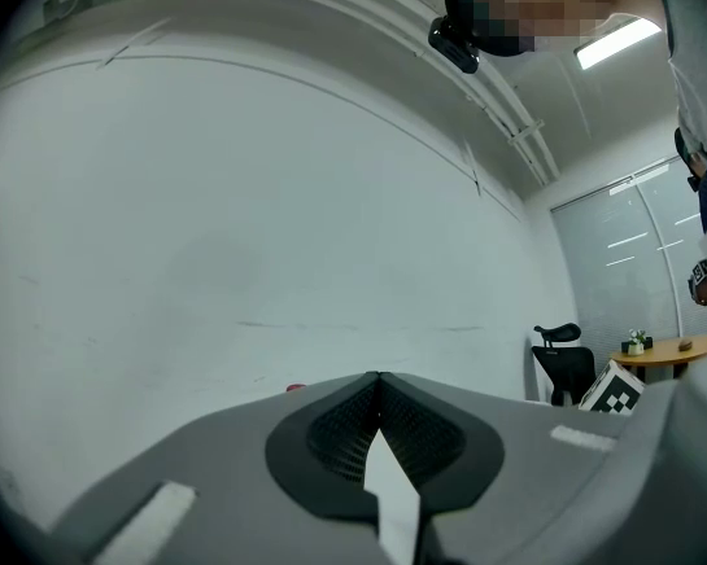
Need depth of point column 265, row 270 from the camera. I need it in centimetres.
48.8
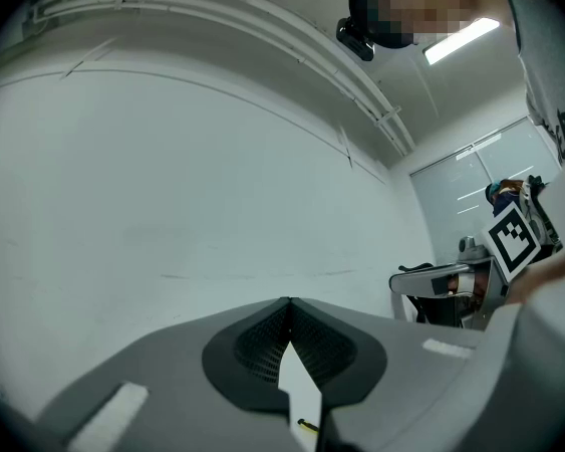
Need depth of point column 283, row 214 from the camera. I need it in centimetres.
72.5
